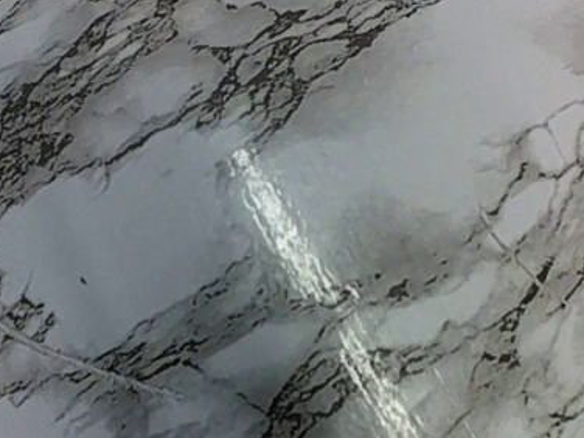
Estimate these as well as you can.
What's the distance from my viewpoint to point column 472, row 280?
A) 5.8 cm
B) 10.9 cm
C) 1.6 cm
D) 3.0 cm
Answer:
B
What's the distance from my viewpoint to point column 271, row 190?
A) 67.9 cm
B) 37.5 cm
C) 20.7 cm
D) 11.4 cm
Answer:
D
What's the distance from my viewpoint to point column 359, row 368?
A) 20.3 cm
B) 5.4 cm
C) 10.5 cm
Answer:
C
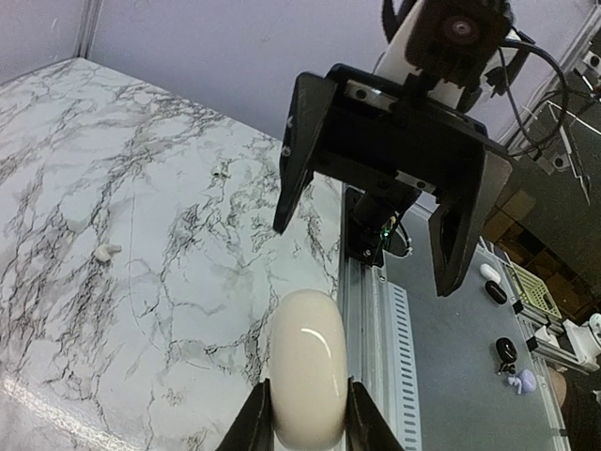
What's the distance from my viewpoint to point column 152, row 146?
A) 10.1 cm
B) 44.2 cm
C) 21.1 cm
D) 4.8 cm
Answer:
B
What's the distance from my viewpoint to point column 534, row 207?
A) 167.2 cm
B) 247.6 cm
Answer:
B
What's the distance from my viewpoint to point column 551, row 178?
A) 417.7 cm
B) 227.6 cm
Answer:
B
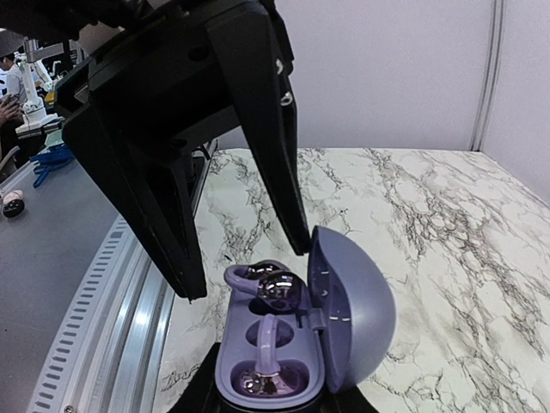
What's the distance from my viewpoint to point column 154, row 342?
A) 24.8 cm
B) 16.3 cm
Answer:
A
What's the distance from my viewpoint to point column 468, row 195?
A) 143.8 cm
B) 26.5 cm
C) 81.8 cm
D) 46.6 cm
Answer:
D
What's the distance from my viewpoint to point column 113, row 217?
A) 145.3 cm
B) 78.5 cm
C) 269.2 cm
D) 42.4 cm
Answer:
D
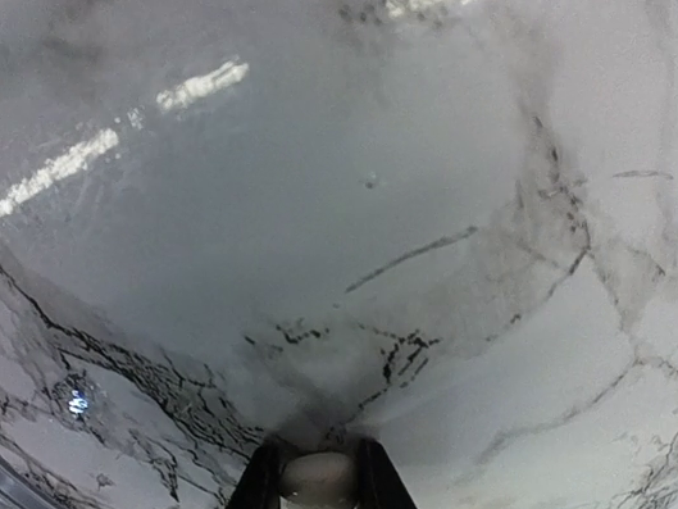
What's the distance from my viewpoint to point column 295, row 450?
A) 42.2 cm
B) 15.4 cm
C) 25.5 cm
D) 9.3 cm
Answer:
D
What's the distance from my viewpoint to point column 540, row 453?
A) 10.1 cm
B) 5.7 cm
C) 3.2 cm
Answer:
A
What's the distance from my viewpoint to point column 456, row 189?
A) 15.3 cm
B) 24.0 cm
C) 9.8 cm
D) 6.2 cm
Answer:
D
